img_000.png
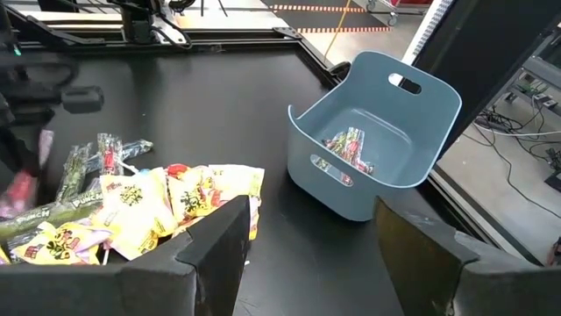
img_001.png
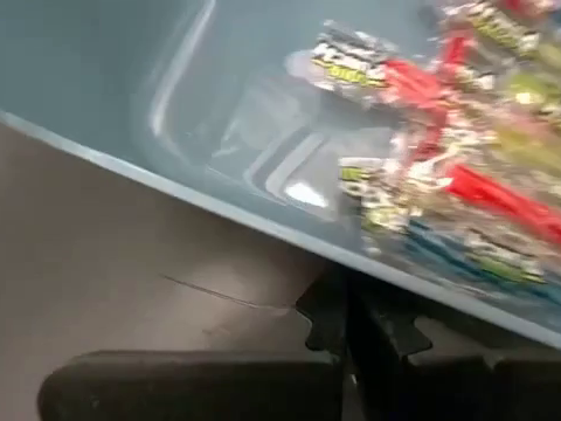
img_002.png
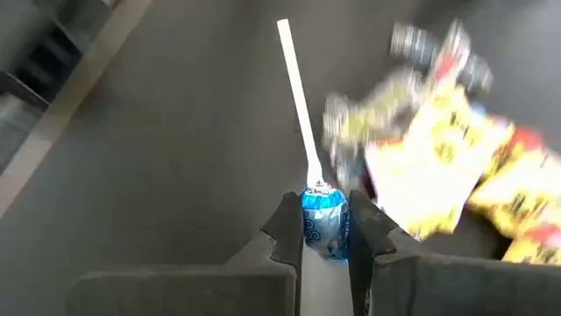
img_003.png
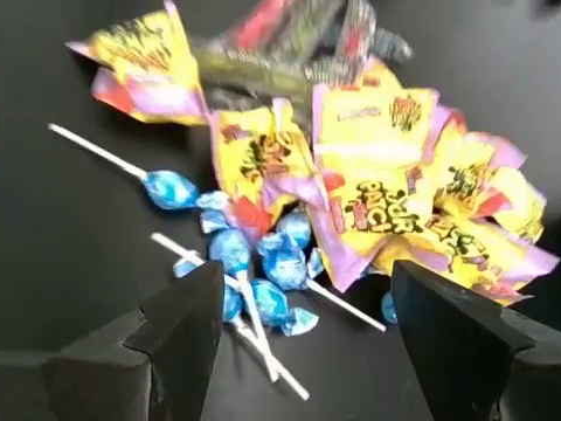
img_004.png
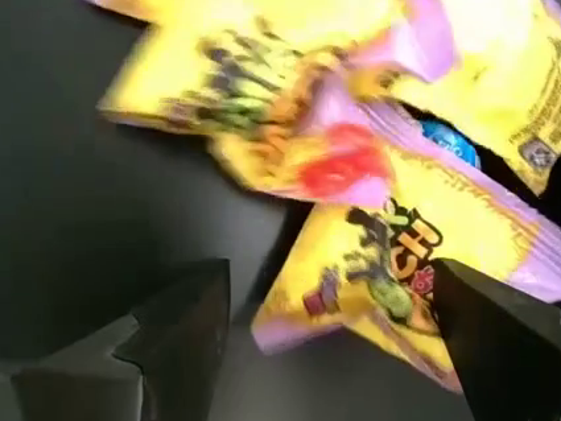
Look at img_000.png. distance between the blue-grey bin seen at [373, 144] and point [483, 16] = 95.9 centimeters
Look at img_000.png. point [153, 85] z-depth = 51.0 centimeters
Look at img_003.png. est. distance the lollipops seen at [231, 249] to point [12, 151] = 11.8 centimeters
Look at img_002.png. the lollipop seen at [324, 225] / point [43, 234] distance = 17.8 centimeters
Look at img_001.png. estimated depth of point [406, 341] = 6.0 centimeters
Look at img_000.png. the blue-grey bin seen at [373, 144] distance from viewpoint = 51.9 centimeters
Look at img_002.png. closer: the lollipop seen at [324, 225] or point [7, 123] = The lollipop seen at [324, 225]
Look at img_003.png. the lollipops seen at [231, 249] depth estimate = 19.1 centimeters
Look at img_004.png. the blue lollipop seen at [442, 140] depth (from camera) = 11.6 centimeters
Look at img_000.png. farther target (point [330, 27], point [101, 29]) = Point [330, 27]
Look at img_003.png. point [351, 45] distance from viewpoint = 28.1 centimeters
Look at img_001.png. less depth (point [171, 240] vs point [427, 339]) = Point [427, 339]
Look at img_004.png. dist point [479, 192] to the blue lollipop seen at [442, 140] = 1.7 centimeters
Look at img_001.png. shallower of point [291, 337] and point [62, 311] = Point [291, 337]
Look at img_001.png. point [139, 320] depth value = 15.0 centimeters
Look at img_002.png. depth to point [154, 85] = 21.0 centimeters
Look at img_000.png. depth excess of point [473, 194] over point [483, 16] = 73.2 centimeters
